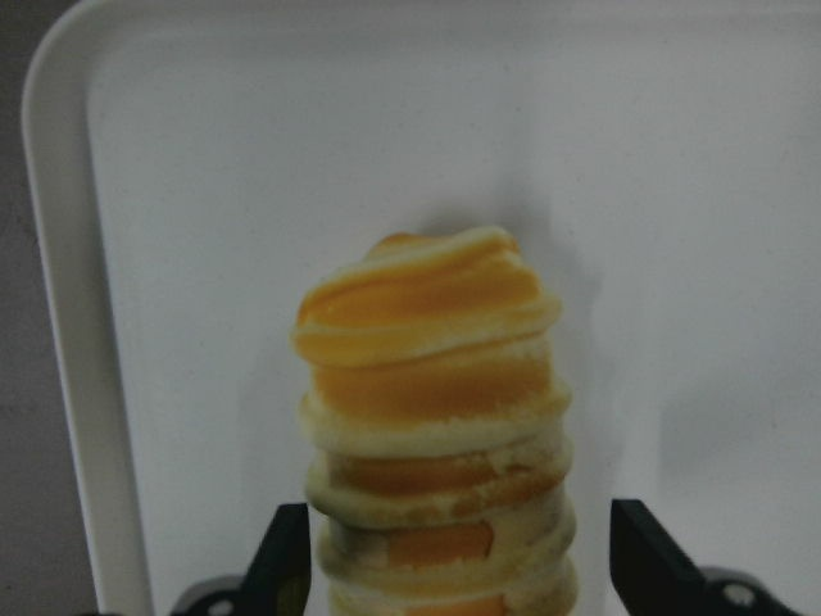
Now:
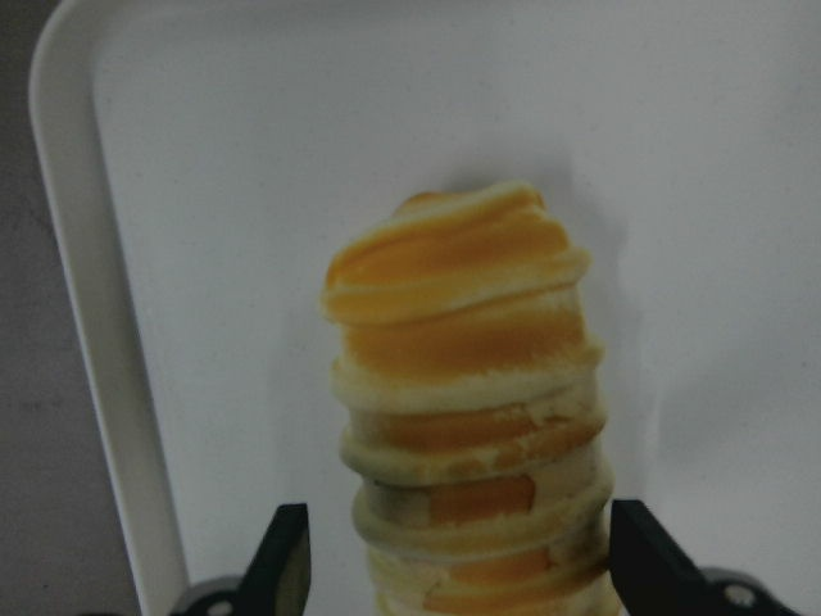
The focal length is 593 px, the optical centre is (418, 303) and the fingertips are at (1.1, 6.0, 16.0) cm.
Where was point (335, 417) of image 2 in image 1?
[305, 445]
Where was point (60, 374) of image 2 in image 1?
[36, 380]
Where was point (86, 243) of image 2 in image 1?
[69, 255]
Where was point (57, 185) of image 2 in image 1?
[43, 197]
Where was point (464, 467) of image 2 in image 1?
[422, 513]
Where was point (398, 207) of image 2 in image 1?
[373, 246]
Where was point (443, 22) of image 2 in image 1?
[437, 63]
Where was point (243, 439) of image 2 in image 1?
[212, 458]
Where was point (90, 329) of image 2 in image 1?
[67, 340]
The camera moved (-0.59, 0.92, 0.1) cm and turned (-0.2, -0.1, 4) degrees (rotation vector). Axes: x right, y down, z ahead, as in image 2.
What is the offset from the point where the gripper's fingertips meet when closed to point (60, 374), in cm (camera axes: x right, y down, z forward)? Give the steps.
Same point in image 1: (36, 380)
Lens distortion: small
Without the rotation = (36, 380) rotated by (0.2, 0.1, -4) degrees = (44, 404)
Shift in y = 404 − 374 = 30 px
Pixels from centre = 404 − 303 = 101 px
Depth = (focal length × move down − pixels from centre × move ahead) / shift = (593 × 0.92 − 101 × 0.1) / 30 = (545.56 − 10.1) / 30 = 535.46 / 30 = 17.8 cm
Right of the camera = (x − centre x) × depth / focal length = (60 − 418) × 17.8 / 593 = -10.7 cm
Down from the camera = (y − centre y) × depth / focal length = (374 − 303) × 17.8 / 593 = 2.1 cm
Offset = (right, down, depth) − fingertips = (-10.7, 2.1, 17.8) − (1.1, 6.0, 16.0) = (-11.8, -3.9, 1.8) cm
Would the fingertips close on that exact spot? no
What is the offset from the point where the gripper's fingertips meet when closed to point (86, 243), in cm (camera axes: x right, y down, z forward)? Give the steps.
Same point in image 1: (69, 255)
Lens distortion: small
Without the rotation = (69, 255) rotated by (0.2, 0.1, -4) degrees = (68, 277)
Shift in y = 277 − 243 = 34 px
Pixels from centre = 277 − 303 = -26 px
Depth = (focal length × move down − pixels from centre × move ahead) / shift = (593 × 0.92 − (-26) × 0.1) / 34 = (545.56 − (-2.6)) / 34 = 548.16 / 34 = 16.1 cm
Right of the camera = (x − centre x) × depth / focal length = (86 − 418) × 16.1 / 593 = -9.0 cm
Down from the camera = (y − centre y) × depth / focal length = (243 − 303) × 16.1 / 593 = -1.6 cm
Offset = (right, down, depth) − fingertips = (-9.0, -1.6, 16.1) − (1.1, 6.0, 16.0) = (-10.1, -7.6, 0.1) cm
Would the fingertips close on that exact spot? no
